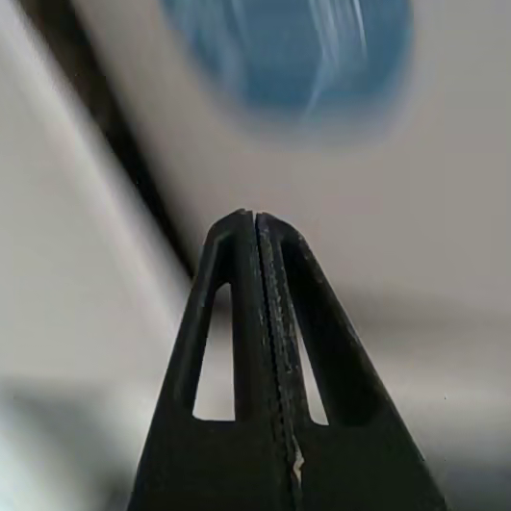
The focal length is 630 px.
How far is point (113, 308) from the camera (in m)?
0.343
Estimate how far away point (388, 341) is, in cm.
28.3
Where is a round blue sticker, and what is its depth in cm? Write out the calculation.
Position in the image: (285, 13)
Edge pixels: (167, 16), (412, 16)
Size in the image = 412 - 167 = 245 px
Actual size ≈ 8.2 cm
Depth = focal length · actual size / size in the image = 630 · 8.2 / 245 = 21.1 cm
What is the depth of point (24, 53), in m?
0.251
